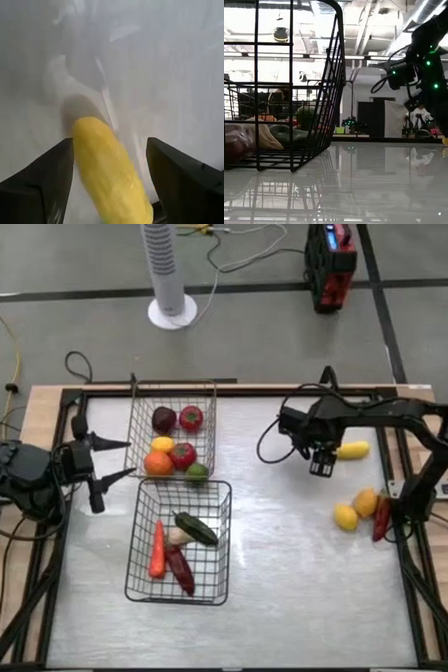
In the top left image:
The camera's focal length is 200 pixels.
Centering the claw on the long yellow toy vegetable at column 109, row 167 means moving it zero millimetres left and fifteen millimetres down.
